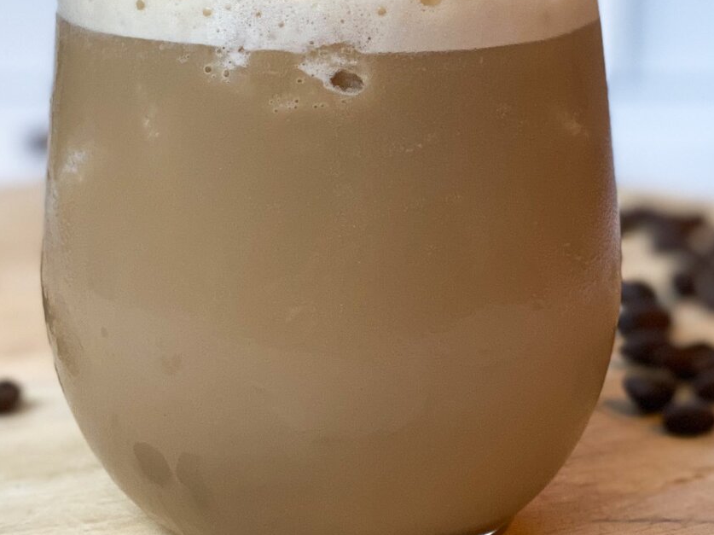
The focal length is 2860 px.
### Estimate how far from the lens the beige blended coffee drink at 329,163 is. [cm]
That's 39.3 centimetres.

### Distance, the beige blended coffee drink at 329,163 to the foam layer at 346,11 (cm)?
Straight line: 2.1 centimetres.

